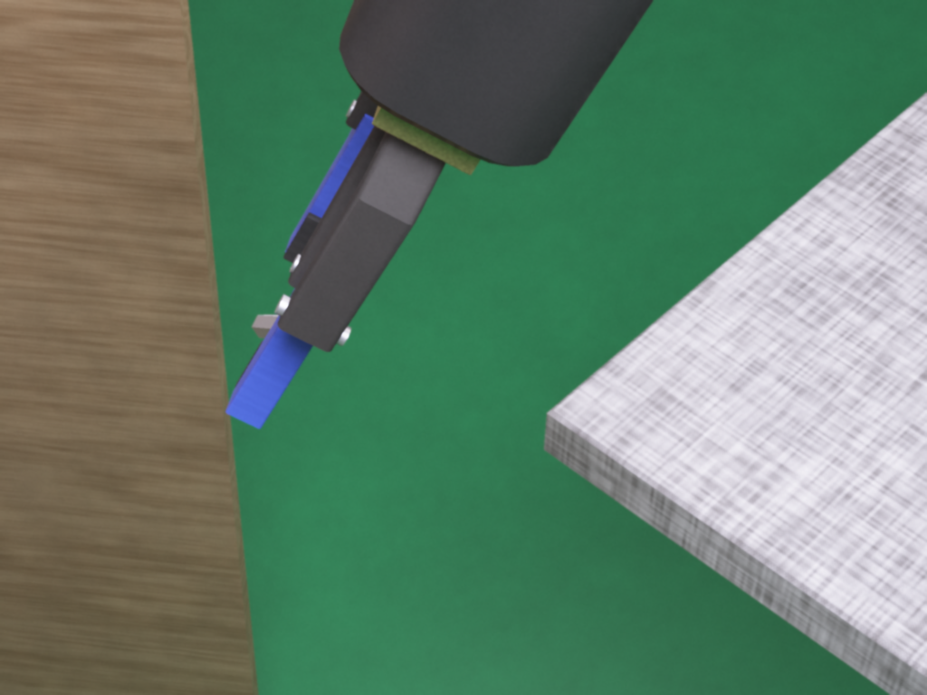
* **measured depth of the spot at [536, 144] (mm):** 387
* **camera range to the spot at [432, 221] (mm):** 1967
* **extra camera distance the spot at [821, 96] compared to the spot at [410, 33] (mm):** 1734
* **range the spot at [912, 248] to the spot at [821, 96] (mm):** 1165
